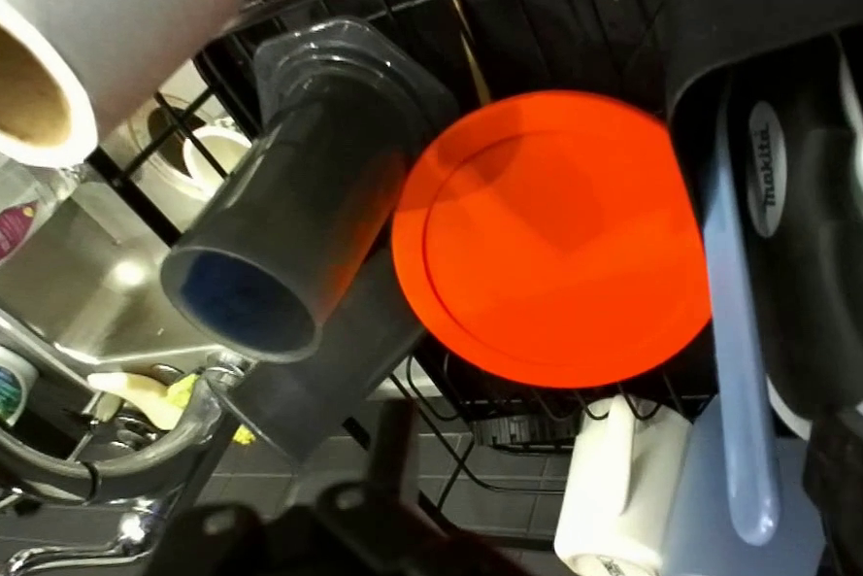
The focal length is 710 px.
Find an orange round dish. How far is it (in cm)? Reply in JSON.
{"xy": [553, 243], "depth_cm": 34.7}
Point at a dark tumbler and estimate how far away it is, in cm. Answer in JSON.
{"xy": [261, 233], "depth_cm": 25.8}
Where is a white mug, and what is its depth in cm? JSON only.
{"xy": [610, 495], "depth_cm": 43.3}
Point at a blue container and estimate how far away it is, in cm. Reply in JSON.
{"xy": [699, 534], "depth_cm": 38.6}
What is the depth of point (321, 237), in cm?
27.4
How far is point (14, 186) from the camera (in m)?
0.70
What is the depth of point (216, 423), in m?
0.66
